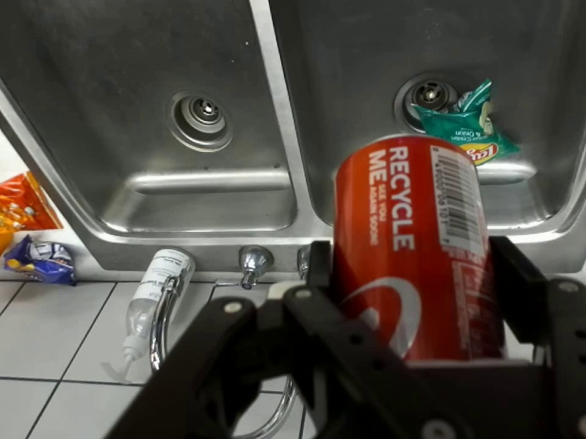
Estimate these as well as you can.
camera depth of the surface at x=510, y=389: 0.085 m
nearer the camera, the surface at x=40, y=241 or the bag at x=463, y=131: the bag at x=463, y=131
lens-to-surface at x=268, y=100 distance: 0.698 m
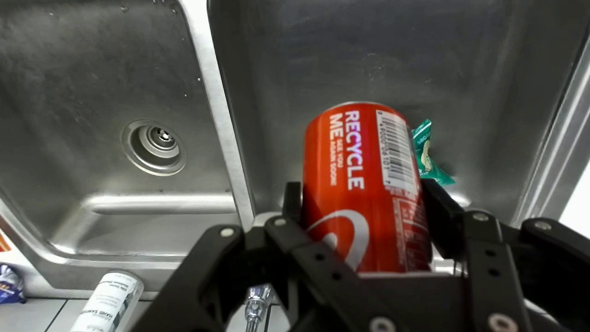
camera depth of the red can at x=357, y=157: 0.143 m
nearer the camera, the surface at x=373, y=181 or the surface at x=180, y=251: the surface at x=373, y=181
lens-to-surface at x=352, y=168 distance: 0.141 m
